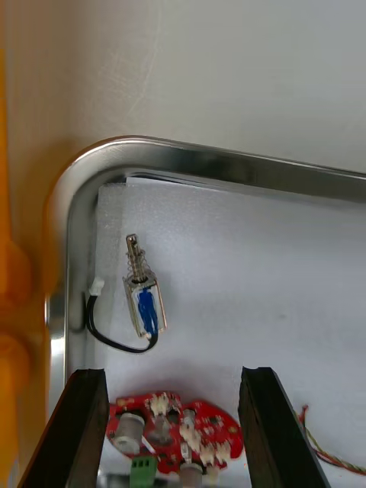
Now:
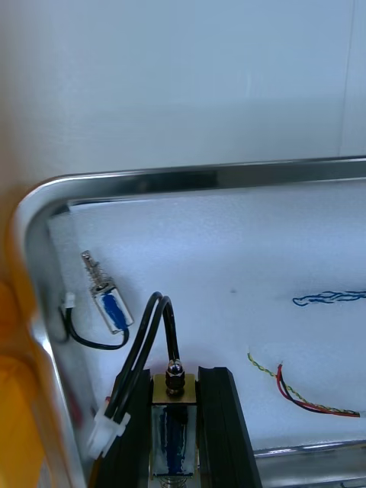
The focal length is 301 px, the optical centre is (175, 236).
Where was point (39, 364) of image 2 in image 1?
[46, 351]
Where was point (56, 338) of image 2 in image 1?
[71, 325]
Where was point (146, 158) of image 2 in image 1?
[229, 142]
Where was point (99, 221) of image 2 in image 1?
[155, 203]
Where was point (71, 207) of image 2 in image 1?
[129, 178]
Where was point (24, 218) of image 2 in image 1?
[76, 178]
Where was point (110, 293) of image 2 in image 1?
[150, 289]
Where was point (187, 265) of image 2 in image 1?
[240, 278]
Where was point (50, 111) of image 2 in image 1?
[135, 60]
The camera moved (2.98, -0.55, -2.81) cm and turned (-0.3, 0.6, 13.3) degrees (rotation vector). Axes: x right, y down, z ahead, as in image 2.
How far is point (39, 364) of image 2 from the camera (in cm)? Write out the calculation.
Match in image 1: (46, 351)
Lens distortion: small
Without the rotation = (46, 351) rotated by (0.3, -0.6, -13.3) degrees = (72, 377)
Shift in x = 72 − 39 = 33 px
Pixels from centre = 72 − 175 = -103 px
Depth = (focal length × move right − pixels from centre × move ahead) / shift = (301 × 2.98 − (-103) × (-2.81)) / 33 = (896.98 − 289.43) / 33 = 607.55 / 33 = 18.4 cm
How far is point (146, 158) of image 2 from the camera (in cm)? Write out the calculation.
Match in image 1: (229, 142)
Lens distortion: small
Without the rotation = (229, 142) rotated by (0.3, -0.6, -13.3) degrees = (203, 131)
Shift in x = 203 − 146 = 57 px
Pixels from centre = 203 − 175 = 28 px
Depth = (focal length × move right − pixels from centre × move ahead) / shift = (301 × 2.98 − 28 × (-2.81)) / 57 = (896.98 − (-78.68)) / 57 = 975.66 / 57 = 17.1 cm
